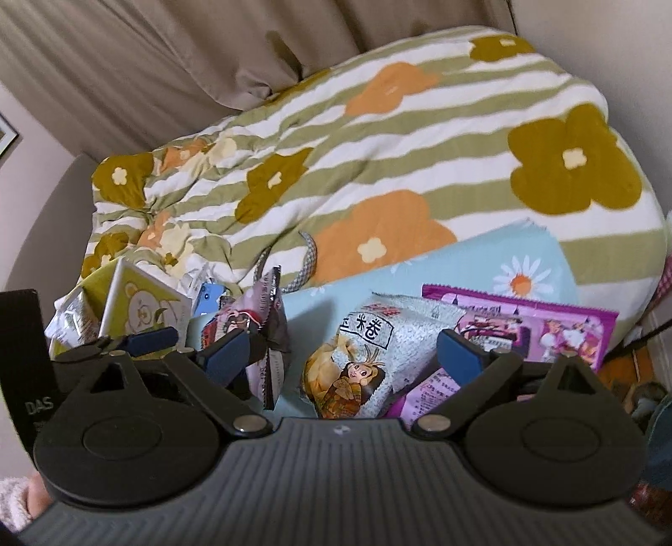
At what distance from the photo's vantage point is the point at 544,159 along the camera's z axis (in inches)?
17.98

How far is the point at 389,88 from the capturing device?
745mm

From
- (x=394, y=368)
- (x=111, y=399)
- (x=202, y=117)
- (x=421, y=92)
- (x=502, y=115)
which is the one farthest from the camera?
(x=202, y=117)

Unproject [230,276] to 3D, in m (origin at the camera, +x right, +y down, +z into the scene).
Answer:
(-0.243, 0.035, 0.661)

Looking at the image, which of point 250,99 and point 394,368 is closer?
point 394,368

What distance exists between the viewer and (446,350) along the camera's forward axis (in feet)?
0.40

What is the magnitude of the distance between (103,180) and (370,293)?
1255 millimetres

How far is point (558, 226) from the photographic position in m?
0.40

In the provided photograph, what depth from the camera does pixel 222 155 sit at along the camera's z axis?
95.0 cm

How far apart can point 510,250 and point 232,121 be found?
3.924 ft

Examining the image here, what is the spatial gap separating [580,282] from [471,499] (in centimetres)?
47.4

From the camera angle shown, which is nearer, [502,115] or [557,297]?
[557,297]

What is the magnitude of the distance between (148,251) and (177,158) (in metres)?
0.43

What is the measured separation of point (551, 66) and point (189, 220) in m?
1.10

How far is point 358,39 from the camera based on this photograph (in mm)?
1025

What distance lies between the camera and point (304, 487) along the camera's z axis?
4.1 cm

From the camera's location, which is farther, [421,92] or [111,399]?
[421,92]

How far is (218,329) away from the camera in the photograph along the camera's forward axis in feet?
0.80

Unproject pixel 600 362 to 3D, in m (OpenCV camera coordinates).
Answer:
(0.153, 0.060, 0.129)

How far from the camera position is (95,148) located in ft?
3.96

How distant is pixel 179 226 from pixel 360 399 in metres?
0.88

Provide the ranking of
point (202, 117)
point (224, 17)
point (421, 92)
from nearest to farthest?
point (421, 92) < point (224, 17) < point (202, 117)

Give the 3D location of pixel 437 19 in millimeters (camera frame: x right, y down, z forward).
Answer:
(368, -918, 889)
